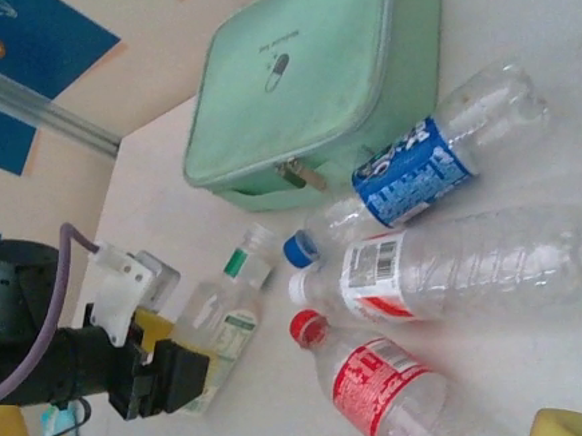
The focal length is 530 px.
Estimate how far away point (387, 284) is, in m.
0.356
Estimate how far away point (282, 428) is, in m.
0.459
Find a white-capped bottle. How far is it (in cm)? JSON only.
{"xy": [217, 321], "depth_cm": 49.8}
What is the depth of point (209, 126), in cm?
55.6
